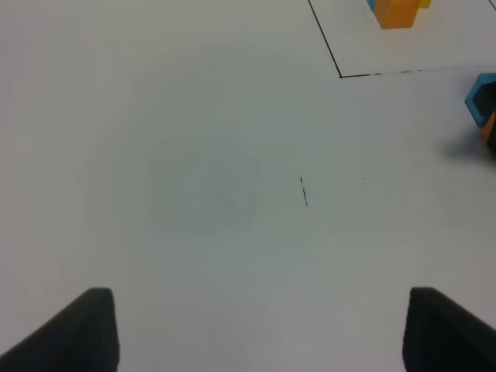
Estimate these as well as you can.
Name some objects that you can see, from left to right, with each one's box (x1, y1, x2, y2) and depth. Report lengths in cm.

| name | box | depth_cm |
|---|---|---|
| blue block | [465, 73, 496, 128] | 48.0 |
| blue hexagonal block | [465, 73, 496, 128] | 48.8 |

